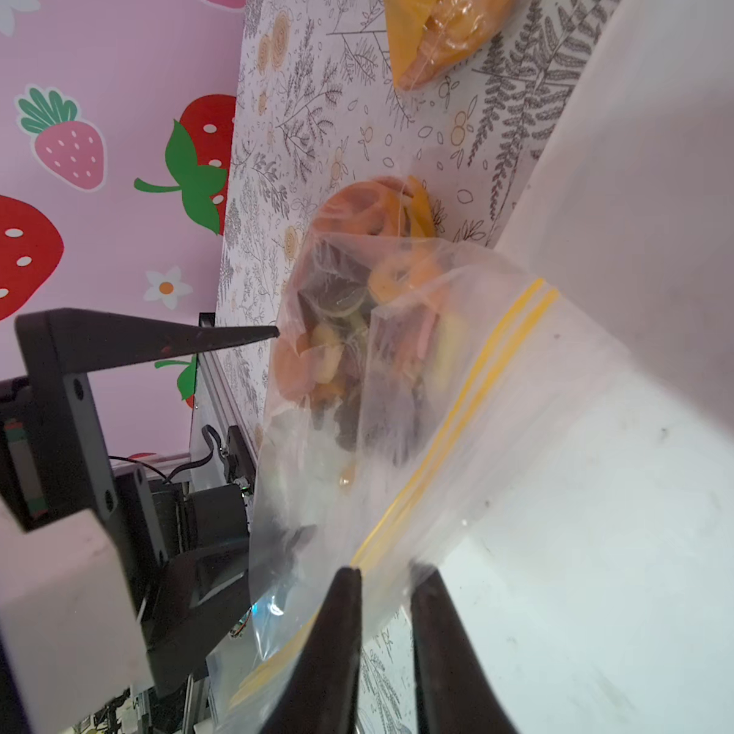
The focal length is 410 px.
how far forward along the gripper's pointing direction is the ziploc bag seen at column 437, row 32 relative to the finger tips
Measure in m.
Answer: 0.136m.
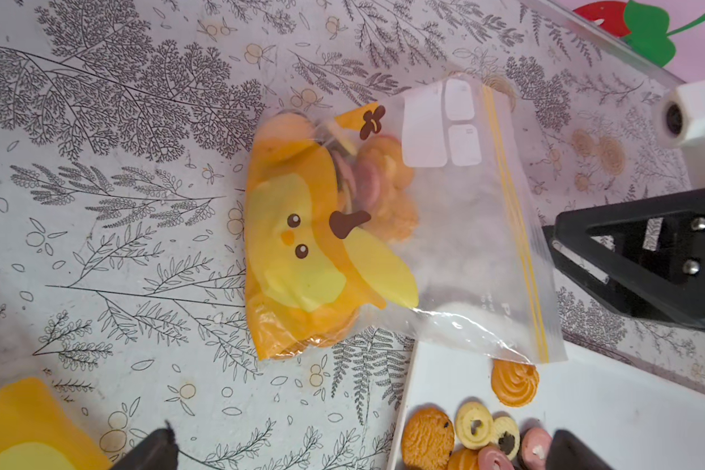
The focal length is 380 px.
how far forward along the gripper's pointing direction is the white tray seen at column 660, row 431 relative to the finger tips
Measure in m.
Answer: 0.170m.
